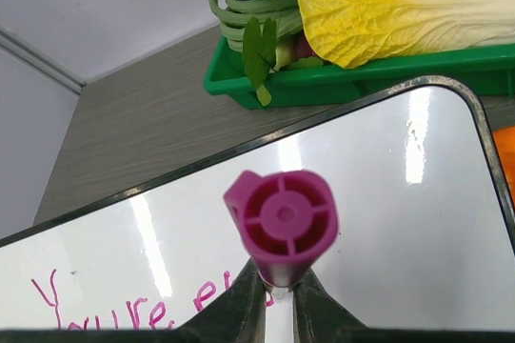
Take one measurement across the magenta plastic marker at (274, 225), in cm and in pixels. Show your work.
True size ≈ 1.6 cm
Endpoints: (242, 240), (333, 200)
Size in pixels = sqrt((333 - 242)^2 + (240 - 200)^2) = 99 px
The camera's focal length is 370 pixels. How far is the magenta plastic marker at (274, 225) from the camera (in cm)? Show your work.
Depth = focal length * true size / size in pixels = 370 * 1.6 / 99 = 6.0 cm
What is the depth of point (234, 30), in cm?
37.2
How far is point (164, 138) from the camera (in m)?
0.539
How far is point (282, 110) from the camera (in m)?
0.423
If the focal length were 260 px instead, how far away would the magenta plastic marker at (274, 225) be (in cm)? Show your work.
Depth = focal length * true size / size in pixels = 260 * 1.6 / 99 = 4.2 cm
